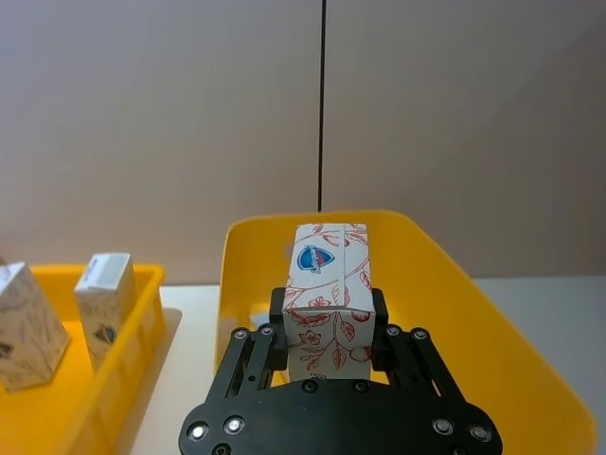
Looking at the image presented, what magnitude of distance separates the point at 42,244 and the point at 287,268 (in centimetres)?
31.5

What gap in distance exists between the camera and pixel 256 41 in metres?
0.37

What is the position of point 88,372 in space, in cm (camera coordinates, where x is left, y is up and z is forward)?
(21.1, -14.1, 36.1)

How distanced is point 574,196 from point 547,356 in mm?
209

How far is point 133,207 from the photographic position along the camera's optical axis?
1.474 feet

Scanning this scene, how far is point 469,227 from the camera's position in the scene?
480mm

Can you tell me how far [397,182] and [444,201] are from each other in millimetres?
68

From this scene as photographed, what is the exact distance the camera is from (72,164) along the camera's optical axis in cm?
42.2

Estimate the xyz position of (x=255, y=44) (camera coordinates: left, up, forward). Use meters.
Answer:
(0.050, 0.186, 0.375)

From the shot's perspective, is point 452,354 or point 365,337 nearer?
point 365,337

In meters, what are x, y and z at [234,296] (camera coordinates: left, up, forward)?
(0.069, -0.067, 0.364)

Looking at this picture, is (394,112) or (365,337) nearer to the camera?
(365,337)

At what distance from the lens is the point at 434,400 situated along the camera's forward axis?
0.12m

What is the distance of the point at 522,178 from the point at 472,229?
0.08m

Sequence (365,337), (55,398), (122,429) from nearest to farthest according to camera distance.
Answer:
(365,337), (122,429), (55,398)

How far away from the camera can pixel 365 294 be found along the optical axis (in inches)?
5.77

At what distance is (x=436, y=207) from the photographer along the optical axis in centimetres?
46.5

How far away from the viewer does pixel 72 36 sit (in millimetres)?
365

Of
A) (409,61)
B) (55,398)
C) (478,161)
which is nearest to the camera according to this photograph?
(55,398)

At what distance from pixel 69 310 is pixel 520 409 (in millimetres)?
444

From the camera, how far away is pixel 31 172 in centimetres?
42.4

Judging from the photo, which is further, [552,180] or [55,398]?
[552,180]

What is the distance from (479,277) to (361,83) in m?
0.31
